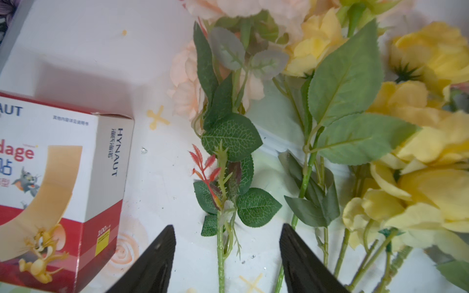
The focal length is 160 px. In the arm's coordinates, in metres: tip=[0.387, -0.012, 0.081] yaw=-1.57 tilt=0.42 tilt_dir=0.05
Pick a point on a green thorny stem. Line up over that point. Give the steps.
Green thorny stem: pixel (308, 163)
Where the gripper would land: (231, 193)
Offset right in the image: about 0.068 m
Offset up in the image: about 0.030 m
Image right, in the arm's axes = (cos(yaw), sin(yaw)) = (cos(-1.57), sin(-1.57)) = (0.001, -1.000)
Image up, in the arm's axes = (-sin(yaw), cos(yaw)) = (1.000, 0.001)
Move = offset right * image right + offset up * image up = 0.068 * (0.001, -1.000) + 0.030 * (1.000, 0.001) = (0.030, -0.068) m
Target = tip + move = (0.387, -0.012) + (0.030, -0.068) = (0.417, -0.080) m
Length of the move = sqrt(0.030^2 + (-0.068)^2) = 0.074 m
Lined up to begin with (within 0.02 m)? 0.074 >= 0.02, so no
